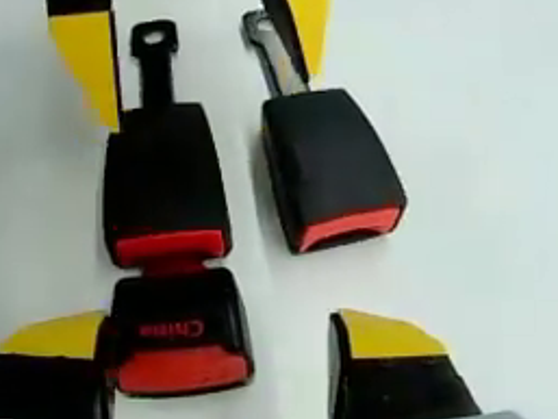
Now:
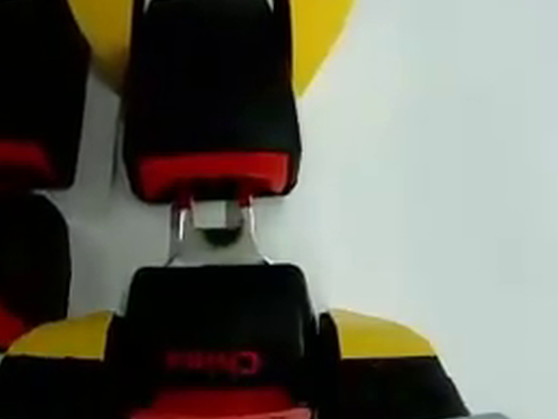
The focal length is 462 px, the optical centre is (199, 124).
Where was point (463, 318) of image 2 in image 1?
[508, 308]
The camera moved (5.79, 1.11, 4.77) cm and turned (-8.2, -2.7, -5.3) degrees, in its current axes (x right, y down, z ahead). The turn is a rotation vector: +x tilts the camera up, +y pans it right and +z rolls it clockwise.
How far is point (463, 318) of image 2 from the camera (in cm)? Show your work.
Same point in image 1: (508, 308)
Lens distortion: too large to triangulate
Estimated depth ≈ 12.6 cm
